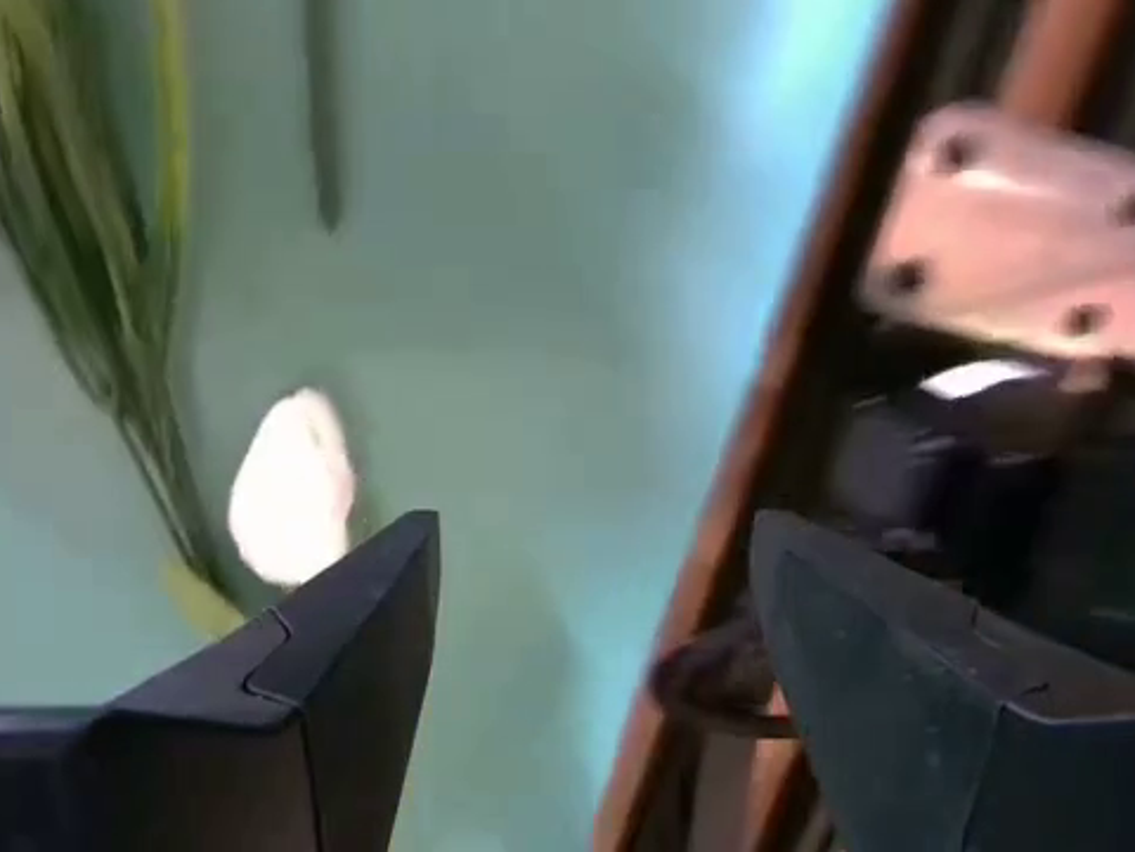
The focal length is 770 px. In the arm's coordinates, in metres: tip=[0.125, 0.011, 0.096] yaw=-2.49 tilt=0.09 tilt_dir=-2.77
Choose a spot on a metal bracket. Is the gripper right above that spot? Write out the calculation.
Metal bracket: pixel (1058, 249)
Where the gripper would land: (549, 341)
Offset right in the picture ≈ 0.133 m
Offset up in the picture ≈ 0.024 m
Picture right, in the arm's axes = (cos(yaw), sin(yaw)) = (cos(-2.49), sin(-2.49)) = (-0.795, -0.606)
Picture up, in the arm's axes = (-sin(yaw), cos(yaw)) = (0.606, -0.795)
Move = offset right × picture right + offset up × picture up = 0.133 × (-0.795, -0.606) + 0.024 × (0.606, -0.795) = (-0.091, -0.100) m
Target = tip + move = (0.125, 0.011) + (-0.091, -0.100) = (0.034, -0.089) m
Distance to move = √((-0.091)² + (-0.100)²) = 0.135 m
Lined up (within 0.02 m)? 0.135 ≥ 0.02, so no
